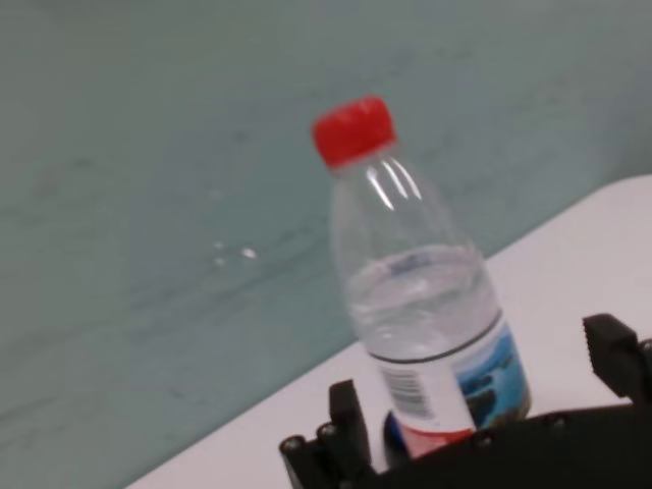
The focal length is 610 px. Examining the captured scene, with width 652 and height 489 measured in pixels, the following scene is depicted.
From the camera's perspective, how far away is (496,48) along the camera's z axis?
63.2cm

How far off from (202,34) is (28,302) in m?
0.244

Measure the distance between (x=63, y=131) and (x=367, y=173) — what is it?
30.0 centimetres

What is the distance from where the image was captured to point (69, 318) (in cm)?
46.9

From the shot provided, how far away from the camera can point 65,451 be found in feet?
1.577

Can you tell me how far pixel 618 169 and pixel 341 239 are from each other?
0.600 metres

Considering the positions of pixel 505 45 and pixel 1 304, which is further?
pixel 505 45

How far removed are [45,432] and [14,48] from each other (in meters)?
0.282

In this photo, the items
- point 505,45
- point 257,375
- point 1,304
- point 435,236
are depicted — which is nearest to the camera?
point 435,236

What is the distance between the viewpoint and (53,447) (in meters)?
0.476

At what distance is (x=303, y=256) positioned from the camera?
55.6cm

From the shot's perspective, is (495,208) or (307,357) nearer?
(307,357)

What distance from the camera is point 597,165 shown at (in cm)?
72.3

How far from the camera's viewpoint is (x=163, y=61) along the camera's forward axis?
47.6cm

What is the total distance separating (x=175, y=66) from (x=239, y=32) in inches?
2.43

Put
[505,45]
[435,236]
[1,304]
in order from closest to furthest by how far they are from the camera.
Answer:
[435,236], [1,304], [505,45]

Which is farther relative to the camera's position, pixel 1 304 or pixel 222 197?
pixel 222 197

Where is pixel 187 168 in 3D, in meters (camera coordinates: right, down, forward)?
(-0.117, -0.071, 0.496)

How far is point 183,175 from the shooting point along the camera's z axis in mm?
495

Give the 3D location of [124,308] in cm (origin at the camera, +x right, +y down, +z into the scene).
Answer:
(-16.5, 4.1, 48.7)

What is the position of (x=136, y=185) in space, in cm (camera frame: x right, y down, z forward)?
(-15.4, -5.5, 47.9)

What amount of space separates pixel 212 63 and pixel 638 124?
1.740 feet

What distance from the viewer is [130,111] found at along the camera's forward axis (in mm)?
470
